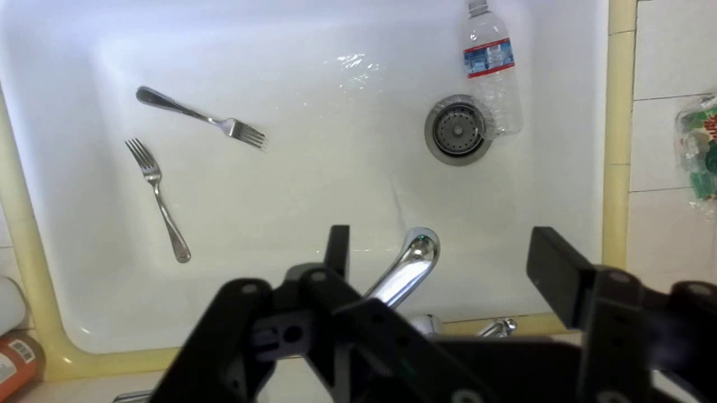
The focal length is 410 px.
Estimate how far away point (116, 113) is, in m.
0.631
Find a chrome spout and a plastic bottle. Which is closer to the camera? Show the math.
Chrome spout: at (411, 266), depth ≈ 31.0 cm
Plastic bottle: at (489, 59), depth ≈ 58.0 cm
Comparison: 31.0 < 58.0
Closer to the camera: chrome spout
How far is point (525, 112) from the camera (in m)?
0.623
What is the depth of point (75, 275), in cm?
55.7
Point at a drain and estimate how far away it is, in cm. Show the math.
Location: (456, 125)
Opposite edges: (437, 103), (475, 160)
Apparent size = √((475 - 437)² + (160 - 103)²) = 69 px
True size ≈ 11.1 cm
Depth = focal length × true size / apparent size = 410 × 11.1 / 69 = 66.0 cm
